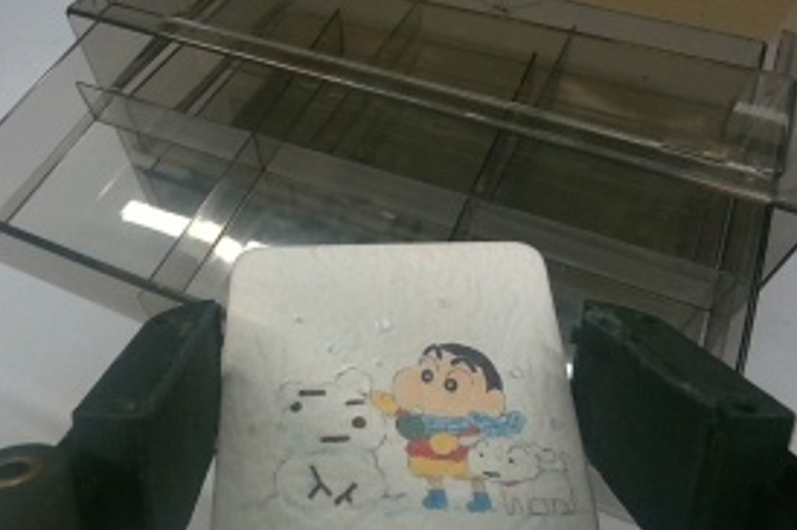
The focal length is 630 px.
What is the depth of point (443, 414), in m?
0.087
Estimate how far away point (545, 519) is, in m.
0.080
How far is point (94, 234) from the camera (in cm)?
23.4
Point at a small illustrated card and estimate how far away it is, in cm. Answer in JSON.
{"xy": [402, 473], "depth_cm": 8.3}
